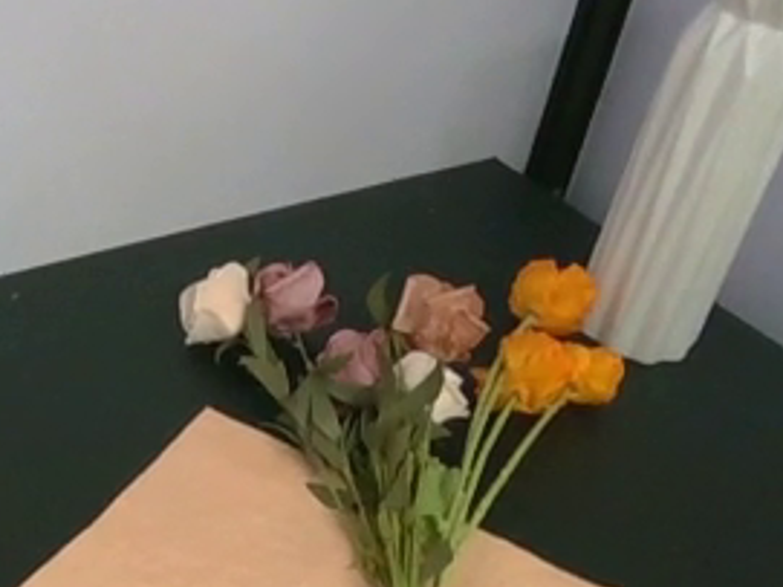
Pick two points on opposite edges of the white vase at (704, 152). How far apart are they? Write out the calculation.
Actual span: about 7.9 cm
Opposite edges: (642, 124), (768, 181)
Span in pixels = sqrt((768 - 642)^2 + (181 - 124)^2) = 138 px
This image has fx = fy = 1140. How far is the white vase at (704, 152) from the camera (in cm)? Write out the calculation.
Distance = focal length * actual span / span in pixels = 1140 * 7.9 / 138 = 65.3 cm
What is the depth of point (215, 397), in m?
0.647
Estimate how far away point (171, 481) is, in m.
0.588
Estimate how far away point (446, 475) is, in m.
0.602
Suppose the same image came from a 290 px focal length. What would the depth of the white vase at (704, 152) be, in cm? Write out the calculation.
Distance = focal length * actual span / span in pixels = 290 * 7.9 / 138 = 16.6 cm
